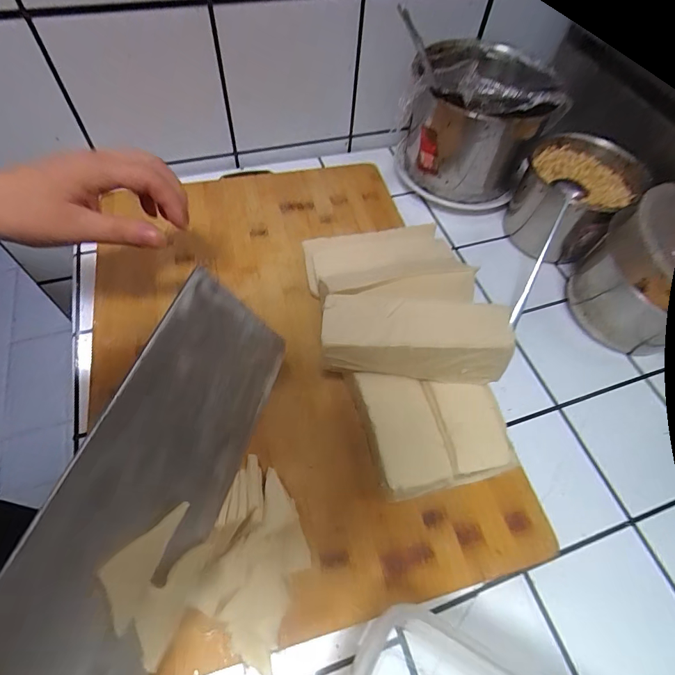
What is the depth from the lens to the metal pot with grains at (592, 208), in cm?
44.8
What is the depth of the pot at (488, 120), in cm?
47.7
